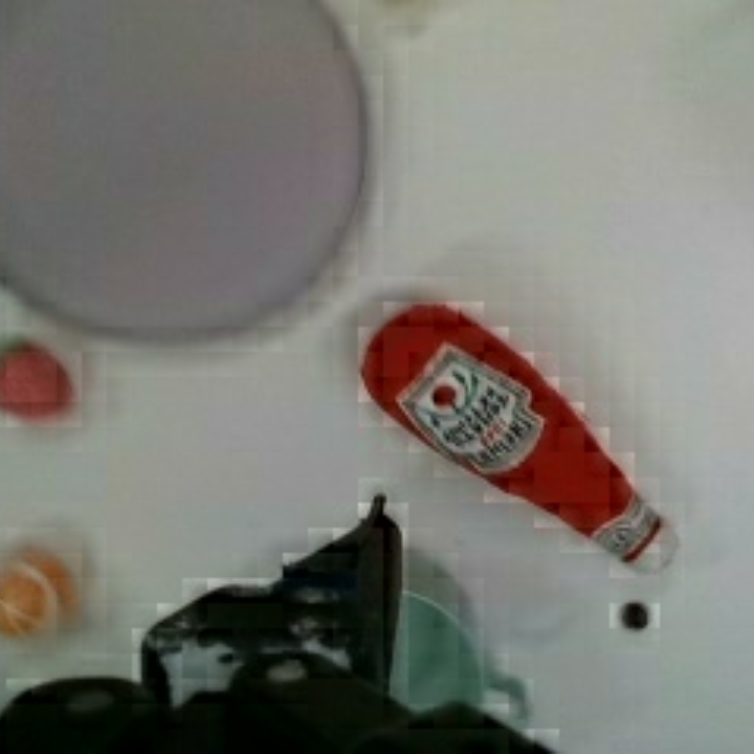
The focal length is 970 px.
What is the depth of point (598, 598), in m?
0.545
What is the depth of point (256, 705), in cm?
9.8
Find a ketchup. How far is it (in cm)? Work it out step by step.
Location: (450, 381)
Edge pixels: (380, 329), (657, 536)
Span in pixels = √((657 - 380)² + (536 - 329)²) = 346 px
Real span ≈ 18.8 cm
Depth = focal length · real span / span in pixels = 970 · 18.8 / 346 = 52.7 cm
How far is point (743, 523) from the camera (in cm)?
54.7
